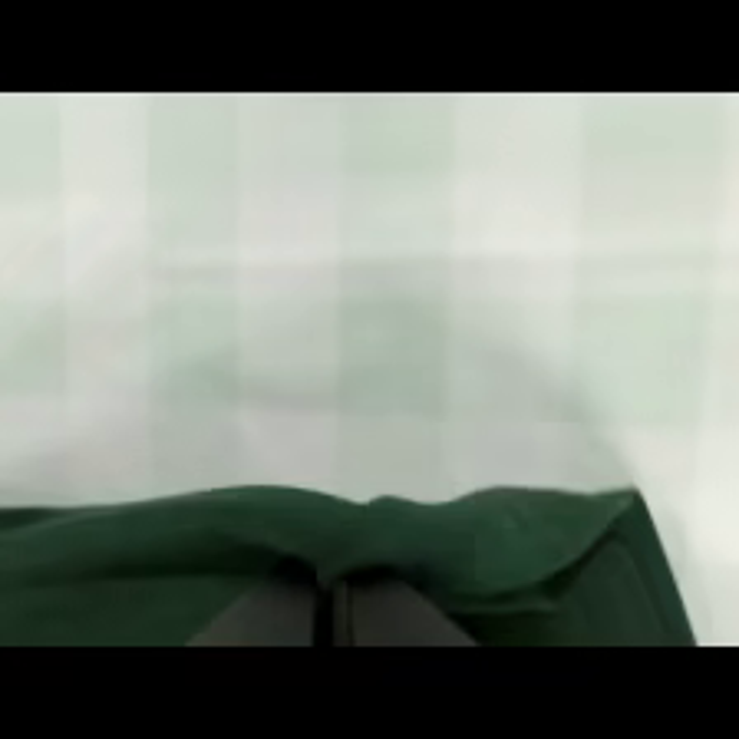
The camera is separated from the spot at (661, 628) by 238 mm.
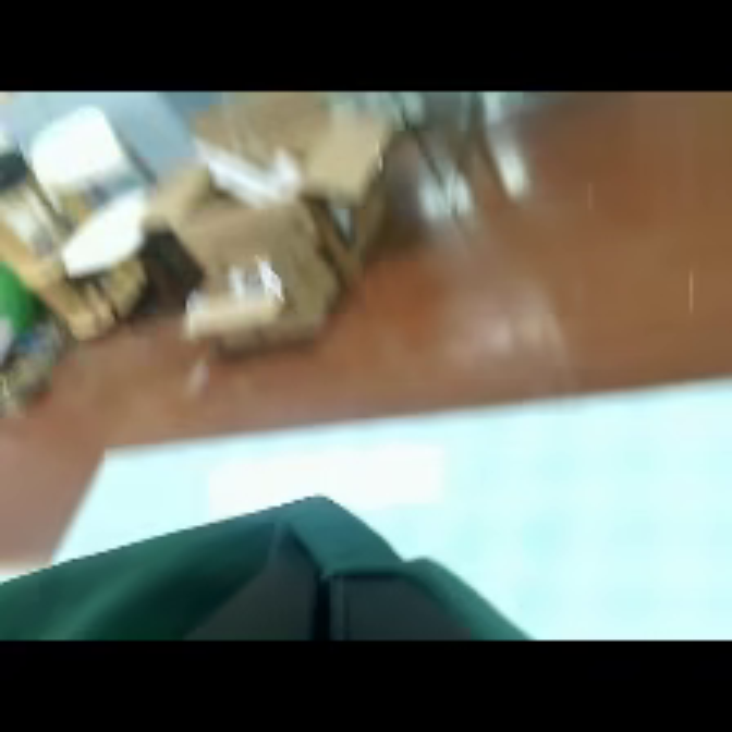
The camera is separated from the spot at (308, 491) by 891 mm.
